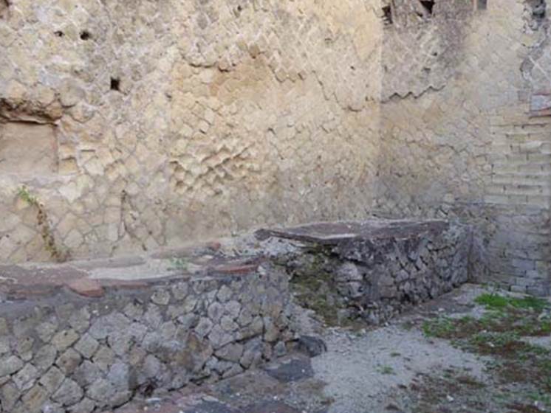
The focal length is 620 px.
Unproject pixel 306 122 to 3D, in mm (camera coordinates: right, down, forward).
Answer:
(306, -835, 6161)

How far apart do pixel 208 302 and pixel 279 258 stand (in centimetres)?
142

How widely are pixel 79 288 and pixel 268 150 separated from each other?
286cm

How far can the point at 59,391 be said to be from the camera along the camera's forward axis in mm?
2961

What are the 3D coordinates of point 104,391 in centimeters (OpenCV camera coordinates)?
(-88, 96, 315)

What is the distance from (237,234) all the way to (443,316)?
1987mm

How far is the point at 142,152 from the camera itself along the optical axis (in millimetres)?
4441

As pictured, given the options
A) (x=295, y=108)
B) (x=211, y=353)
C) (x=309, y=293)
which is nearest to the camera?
(x=211, y=353)

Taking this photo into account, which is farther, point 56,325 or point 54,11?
point 54,11

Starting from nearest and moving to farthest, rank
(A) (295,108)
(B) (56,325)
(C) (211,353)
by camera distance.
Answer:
(B) (56,325)
(C) (211,353)
(A) (295,108)

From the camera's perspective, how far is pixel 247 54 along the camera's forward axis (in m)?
5.33

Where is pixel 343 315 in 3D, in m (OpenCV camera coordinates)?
(0.55, 0.88, 4.96)

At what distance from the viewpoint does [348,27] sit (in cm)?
675

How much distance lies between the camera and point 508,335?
4939mm

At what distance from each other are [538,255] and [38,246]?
4.86 meters

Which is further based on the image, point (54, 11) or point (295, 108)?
point (295, 108)

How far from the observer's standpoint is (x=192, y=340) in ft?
11.8

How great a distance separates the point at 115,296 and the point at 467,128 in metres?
4.77

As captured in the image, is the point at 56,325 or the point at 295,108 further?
the point at 295,108

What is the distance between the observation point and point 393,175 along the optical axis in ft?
24.0

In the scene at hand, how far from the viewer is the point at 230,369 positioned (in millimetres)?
3793

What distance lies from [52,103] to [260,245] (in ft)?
6.62

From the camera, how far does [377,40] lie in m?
7.29
